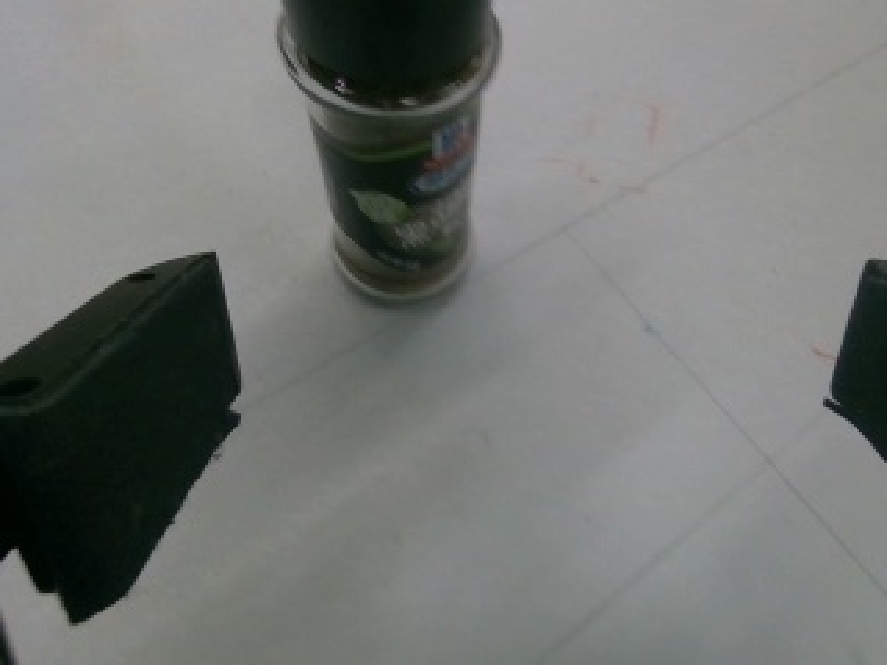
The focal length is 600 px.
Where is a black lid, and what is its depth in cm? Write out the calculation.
Location: (394, 45)
Opposite edges: (297, 44), (483, 44)
Size in the image = 483 - 297 = 186 px
Physical size ~ 3.3 cm
Depth = focal length * physical size / size in the image = 600 * 3.3 / 186 = 10.6 cm
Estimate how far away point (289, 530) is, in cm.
14.6
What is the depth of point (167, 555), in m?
0.142
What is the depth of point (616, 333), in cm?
17.9
